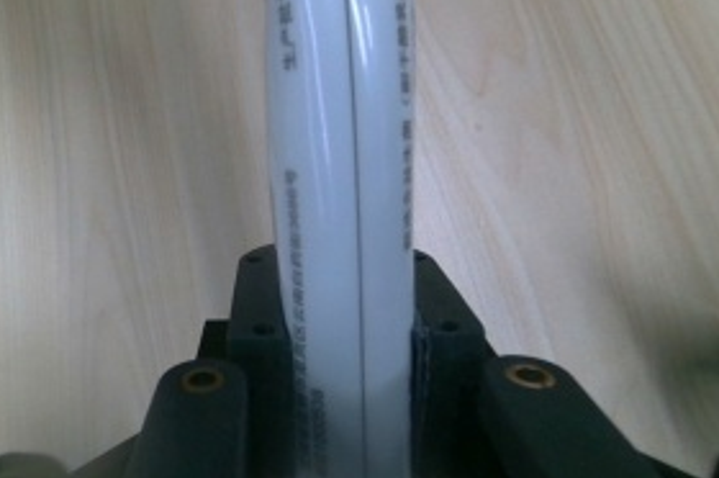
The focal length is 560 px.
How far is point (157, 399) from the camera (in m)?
0.068
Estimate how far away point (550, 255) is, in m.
0.206
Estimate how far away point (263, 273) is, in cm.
9.9
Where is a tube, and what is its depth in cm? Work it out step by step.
Location: (340, 55)
Edges: (280, 258), (409, 254)
Size in the image = √((409 - 280)² + (258 - 254)²) = 129 px
Actual size ≈ 1.7 cm
Distance = focal length × actual size / size in the image = 560 × 1.7 / 129 = 7.4 cm
